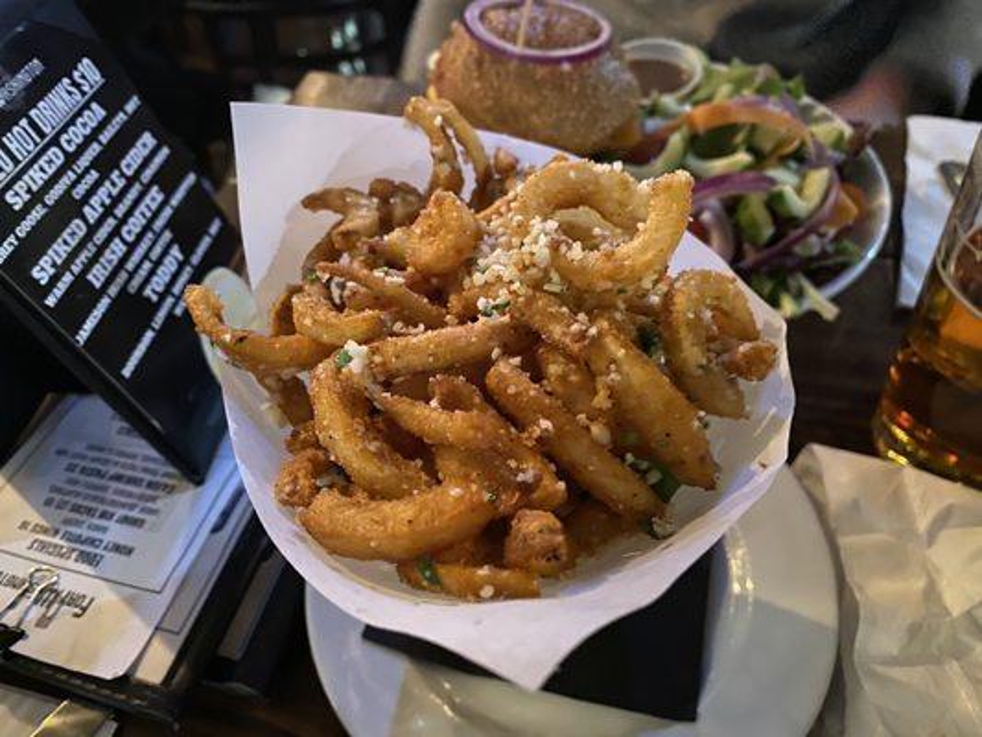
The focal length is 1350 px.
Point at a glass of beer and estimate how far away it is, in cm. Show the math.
Pixel: (944, 354)
Edge pixels: (929, 468), (981, 137)
Size in the image = √((981 − 929)² + (468 − 137)²) = 335 px
Actual size ≈ 14.2 cm
Depth = focal length × actual size / size in the image = 1350 × 14.2 / 335 = 57.2 cm
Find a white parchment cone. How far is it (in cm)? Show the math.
Pixel: (371, 584)
Edge pixels: (233, 109), (653, 656)
Size in the image = √((653 − 233)² + (656 − 109)²) = 690 px
Actual size ≈ 23.9 cm
Depth = focal length × actual size / size in the image = 1350 × 23.9 / 690 = 46.8 cm
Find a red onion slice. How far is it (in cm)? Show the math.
Pixel: (732, 185)
Edge pixels: (693, 192), (772, 179)
Size in the image = √((772 − 693)² + (192 − 179)²) = 80 px
Actual size ≈ 4.4 cm
Depth = focal length × actual size / size in the image = 1350 × 4.4 / 80 = 74.3 cm
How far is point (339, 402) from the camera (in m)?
0.441
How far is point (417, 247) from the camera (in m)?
0.465
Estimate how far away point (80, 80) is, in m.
0.559
